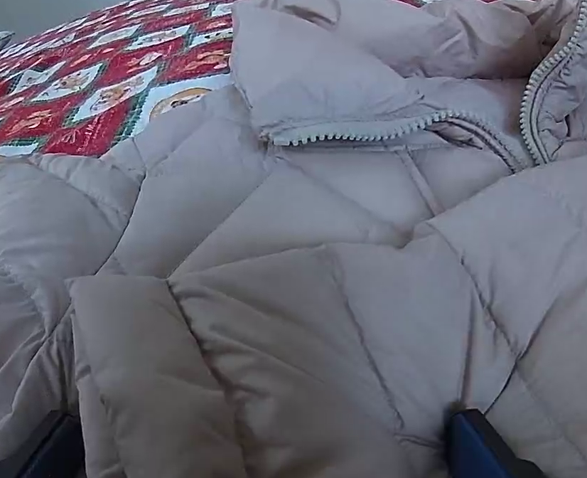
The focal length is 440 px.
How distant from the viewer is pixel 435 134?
0.18 metres

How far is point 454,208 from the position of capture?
14.1cm

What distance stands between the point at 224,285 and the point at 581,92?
20.9 cm

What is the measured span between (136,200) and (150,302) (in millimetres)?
66

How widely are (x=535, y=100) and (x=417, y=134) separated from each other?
0.07 meters

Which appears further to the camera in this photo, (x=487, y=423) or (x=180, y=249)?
(x=180, y=249)

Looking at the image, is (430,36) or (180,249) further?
(430,36)

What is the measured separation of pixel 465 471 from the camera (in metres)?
0.08

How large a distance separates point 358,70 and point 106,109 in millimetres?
263

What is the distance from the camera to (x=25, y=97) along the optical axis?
45.6cm

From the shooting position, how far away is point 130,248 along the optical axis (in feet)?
0.44

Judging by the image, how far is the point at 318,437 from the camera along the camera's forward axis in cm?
8.1

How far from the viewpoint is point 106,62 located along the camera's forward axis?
18.84 inches

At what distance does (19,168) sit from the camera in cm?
15.8

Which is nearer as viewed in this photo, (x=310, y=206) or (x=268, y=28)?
(x=310, y=206)

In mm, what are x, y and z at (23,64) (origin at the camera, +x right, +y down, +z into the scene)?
(-491, -343, 658)

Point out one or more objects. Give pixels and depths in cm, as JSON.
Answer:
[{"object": "puffy beige jacket", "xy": [328, 296], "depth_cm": 10.6}]

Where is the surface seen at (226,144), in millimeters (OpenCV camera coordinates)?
(-28, -41, 184)
